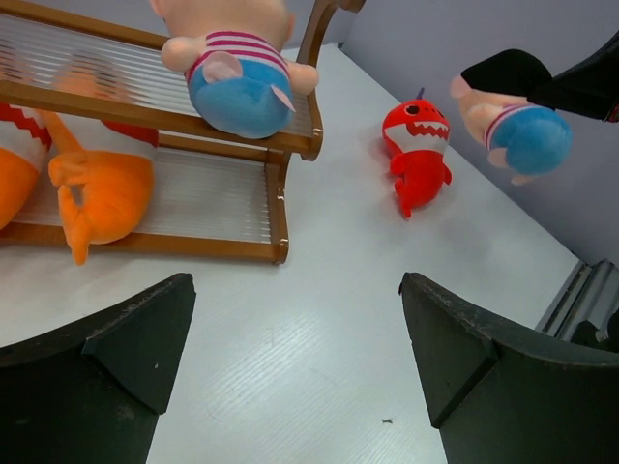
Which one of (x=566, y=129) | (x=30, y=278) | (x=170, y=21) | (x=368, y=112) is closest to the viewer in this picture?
(x=170, y=21)

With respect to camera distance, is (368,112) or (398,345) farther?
(368,112)

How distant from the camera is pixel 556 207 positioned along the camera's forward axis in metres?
0.736

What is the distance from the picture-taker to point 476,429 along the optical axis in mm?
85

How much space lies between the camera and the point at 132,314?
0.100 m

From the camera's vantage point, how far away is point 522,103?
1.386ft

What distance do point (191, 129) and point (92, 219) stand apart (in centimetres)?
12.1

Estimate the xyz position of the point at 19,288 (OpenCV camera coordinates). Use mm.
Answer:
(-279, 49, 357)

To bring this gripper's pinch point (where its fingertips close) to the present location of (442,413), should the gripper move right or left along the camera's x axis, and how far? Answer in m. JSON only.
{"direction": "right", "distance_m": 0.043}

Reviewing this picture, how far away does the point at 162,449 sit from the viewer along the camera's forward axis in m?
0.319

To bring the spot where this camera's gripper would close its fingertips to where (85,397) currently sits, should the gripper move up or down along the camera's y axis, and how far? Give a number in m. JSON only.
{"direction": "down", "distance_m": 0.018}

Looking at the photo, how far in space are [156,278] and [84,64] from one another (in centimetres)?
22.7

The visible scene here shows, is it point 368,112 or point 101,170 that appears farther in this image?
point 368,112

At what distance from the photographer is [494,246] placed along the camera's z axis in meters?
0.635

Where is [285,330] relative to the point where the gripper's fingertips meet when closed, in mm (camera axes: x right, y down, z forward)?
(-24, 87, 272)

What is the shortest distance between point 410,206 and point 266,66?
0.360 meters

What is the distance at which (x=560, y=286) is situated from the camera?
2.059 feet

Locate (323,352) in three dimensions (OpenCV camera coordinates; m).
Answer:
(0.012, 0.127, 0.419)

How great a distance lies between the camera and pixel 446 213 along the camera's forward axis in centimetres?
64.5

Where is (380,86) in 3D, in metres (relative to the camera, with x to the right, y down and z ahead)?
(0.153, -0.338, 0.844)

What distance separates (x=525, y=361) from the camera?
0.065 meters

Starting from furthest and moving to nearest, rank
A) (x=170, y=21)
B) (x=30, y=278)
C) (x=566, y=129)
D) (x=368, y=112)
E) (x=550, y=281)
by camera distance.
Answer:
(x=368, y=112) → (x=550, y=281) → (x=566, y=129) → (x=30, y=278) → (x=170, y=21)

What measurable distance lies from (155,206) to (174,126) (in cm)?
15.7

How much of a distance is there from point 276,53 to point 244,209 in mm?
220

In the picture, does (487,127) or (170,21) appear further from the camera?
(487,127)

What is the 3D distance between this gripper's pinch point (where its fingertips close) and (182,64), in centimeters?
23.2

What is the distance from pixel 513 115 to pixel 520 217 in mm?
374
